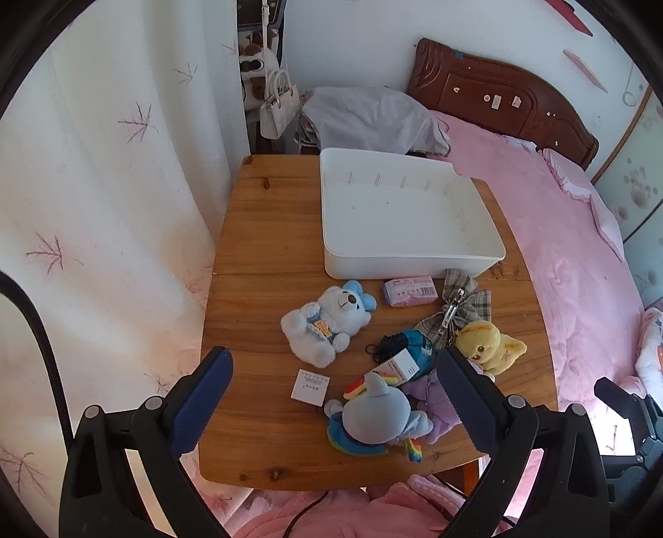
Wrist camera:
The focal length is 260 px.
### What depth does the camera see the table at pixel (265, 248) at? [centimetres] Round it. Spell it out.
forty centimetres

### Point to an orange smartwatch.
can't see any orange smartwatch

